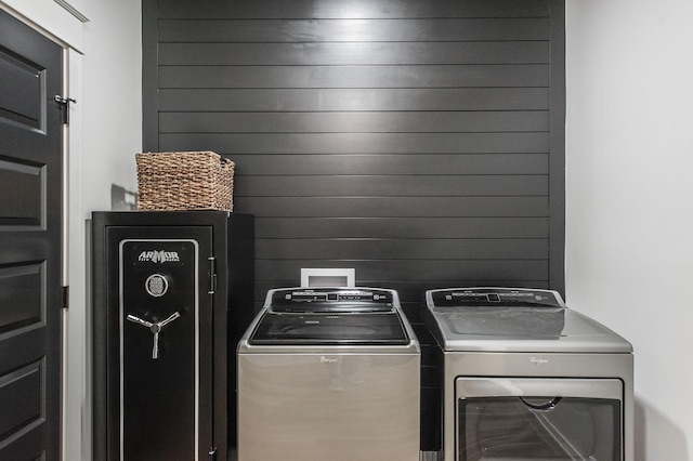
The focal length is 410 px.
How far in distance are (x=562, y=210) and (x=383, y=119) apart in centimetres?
109

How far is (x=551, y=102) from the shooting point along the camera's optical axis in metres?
2.26

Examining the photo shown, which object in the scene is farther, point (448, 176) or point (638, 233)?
point (448, 176)

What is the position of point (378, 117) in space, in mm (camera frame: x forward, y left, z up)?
(2260, -174, 616)

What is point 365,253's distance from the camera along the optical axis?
227 cm

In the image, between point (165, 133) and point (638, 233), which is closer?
point (638, 233)

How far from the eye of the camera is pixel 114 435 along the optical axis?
166 cm

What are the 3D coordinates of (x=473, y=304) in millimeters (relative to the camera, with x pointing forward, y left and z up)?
(2102, -644, -376)

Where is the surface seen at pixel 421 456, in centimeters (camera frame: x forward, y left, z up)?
(220, -40, -120)

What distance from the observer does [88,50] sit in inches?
68.6

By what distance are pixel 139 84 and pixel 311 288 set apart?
143 cm

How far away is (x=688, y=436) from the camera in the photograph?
55.0 inches

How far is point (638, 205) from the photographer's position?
5.42 ft

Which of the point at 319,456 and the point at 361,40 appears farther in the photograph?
the point at 361,40

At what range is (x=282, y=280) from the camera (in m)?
2.27

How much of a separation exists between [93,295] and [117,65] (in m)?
1.12

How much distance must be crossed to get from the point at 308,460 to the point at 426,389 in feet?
3.03

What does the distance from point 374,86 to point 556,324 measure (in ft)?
4.85

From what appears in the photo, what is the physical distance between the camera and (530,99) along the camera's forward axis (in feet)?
7.41

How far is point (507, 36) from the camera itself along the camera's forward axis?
2264 mm

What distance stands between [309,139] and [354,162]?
0.28 m
